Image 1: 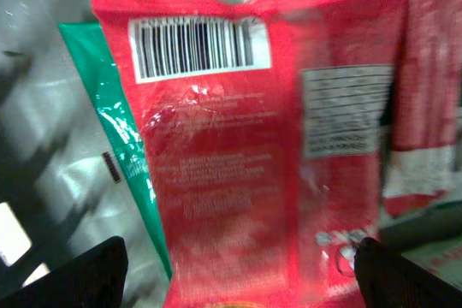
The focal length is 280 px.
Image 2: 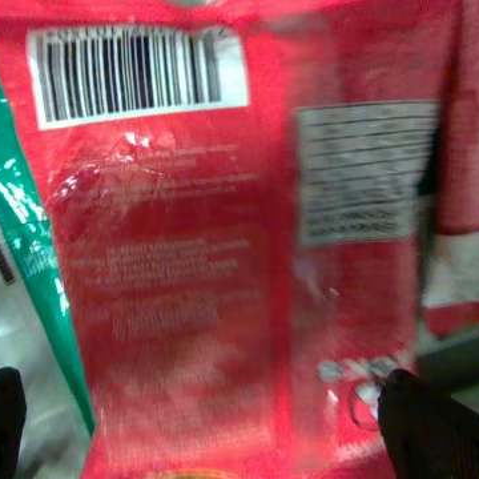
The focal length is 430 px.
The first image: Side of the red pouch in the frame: right.
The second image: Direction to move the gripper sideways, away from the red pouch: left.
